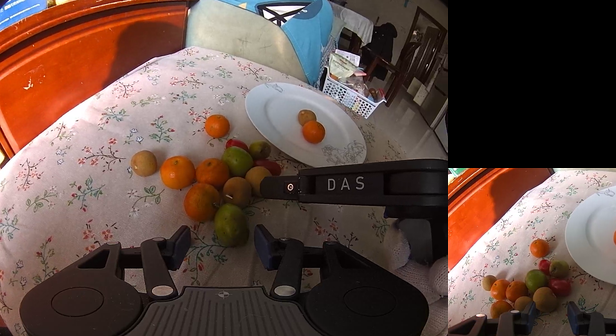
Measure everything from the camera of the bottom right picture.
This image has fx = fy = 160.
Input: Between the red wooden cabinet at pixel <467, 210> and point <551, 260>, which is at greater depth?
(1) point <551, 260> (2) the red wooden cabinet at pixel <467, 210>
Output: (2)
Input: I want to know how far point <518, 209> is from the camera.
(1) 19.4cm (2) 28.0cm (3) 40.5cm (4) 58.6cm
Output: (3)
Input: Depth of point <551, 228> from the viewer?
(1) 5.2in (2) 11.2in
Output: (2)
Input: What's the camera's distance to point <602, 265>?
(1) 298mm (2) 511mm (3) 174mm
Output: (3)
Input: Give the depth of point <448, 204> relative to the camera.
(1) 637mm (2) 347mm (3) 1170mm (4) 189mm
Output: (2)
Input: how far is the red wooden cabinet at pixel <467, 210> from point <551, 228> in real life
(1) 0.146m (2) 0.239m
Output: (2)
